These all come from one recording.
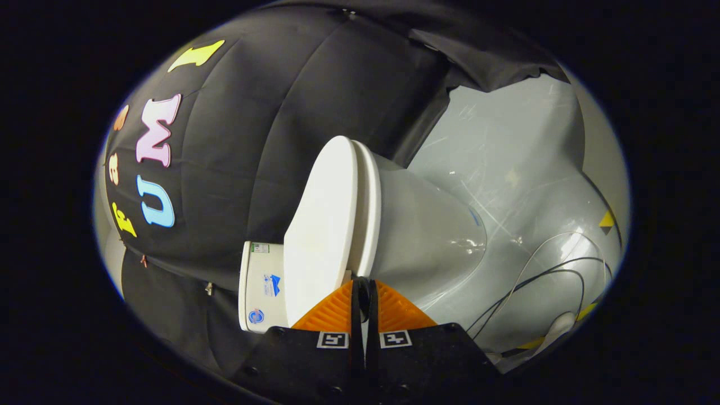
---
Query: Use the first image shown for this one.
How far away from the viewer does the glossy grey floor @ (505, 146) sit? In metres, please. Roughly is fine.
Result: 0.47
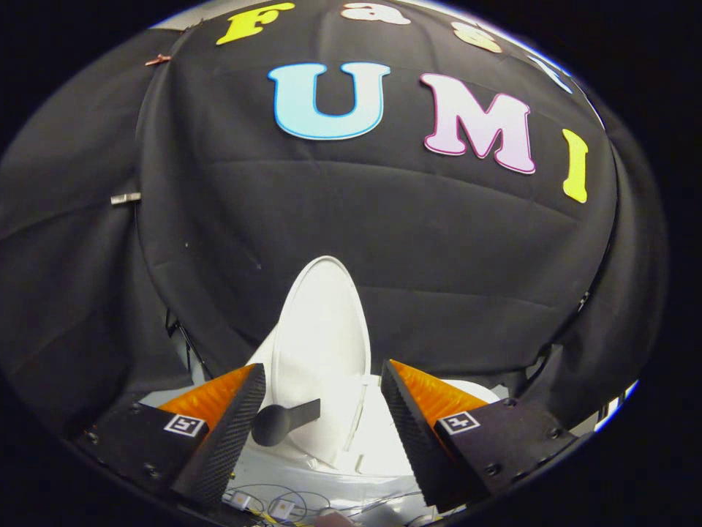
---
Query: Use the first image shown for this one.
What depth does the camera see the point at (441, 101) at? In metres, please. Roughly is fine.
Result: 0.76
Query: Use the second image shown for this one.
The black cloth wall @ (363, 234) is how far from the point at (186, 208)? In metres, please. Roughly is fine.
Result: 0.73
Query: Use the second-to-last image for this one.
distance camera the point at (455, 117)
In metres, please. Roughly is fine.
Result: 0.71
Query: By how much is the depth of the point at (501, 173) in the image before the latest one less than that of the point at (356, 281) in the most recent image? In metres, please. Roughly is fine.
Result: 0.24
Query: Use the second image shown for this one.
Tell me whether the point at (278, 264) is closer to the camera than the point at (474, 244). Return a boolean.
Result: False
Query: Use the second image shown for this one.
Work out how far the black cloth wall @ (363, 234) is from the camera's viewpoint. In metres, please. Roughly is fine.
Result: 0.67
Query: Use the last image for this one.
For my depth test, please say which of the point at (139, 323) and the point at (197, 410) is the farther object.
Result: point at (139, 323)
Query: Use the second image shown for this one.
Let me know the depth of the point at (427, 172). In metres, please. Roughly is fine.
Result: 0.58
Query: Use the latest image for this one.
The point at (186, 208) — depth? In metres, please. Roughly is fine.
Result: 0.77
